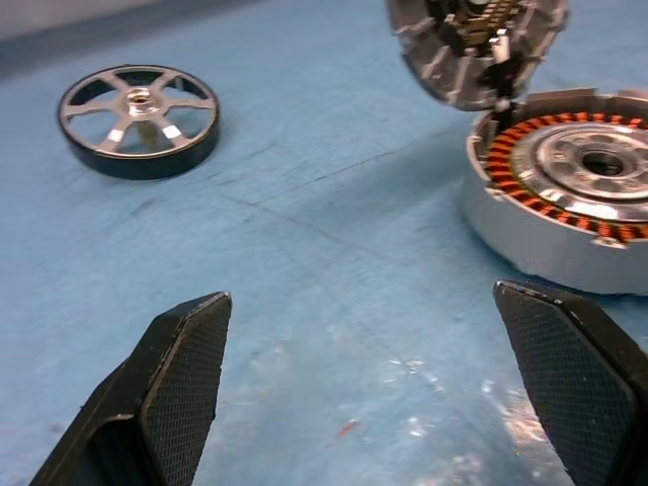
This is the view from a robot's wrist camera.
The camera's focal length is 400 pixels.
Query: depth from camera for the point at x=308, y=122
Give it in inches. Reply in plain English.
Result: The point at x=308, y=122 has a depth from the camera of 9.3 inches.
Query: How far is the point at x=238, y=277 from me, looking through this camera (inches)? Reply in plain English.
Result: The camera sees the point at x=238, y=277 at a depth of 5.9 inches.
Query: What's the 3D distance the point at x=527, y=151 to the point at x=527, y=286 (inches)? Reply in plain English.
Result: In the real scene, the point at x=527, y=151 and the point at x=527, y=286 are separated by 3.1 inches, point to point.
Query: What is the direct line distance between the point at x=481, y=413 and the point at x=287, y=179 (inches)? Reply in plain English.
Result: The segment joining the point at x=481, y=413 and the point at x=287, y=179 has a length of 5.2 inches.
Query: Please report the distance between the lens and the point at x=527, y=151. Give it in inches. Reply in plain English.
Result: The point at x=527, y=151 lies at roughly 5.9 inches from the camera.
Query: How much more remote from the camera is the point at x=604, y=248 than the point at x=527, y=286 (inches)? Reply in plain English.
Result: From the viewpoint, the point at x=604, y=248 is farther than the point at x=527, y=286 by approximately 0.9 inches.
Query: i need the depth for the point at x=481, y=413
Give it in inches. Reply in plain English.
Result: The depth at the point at x=481, y=413 is 4.4 inches.
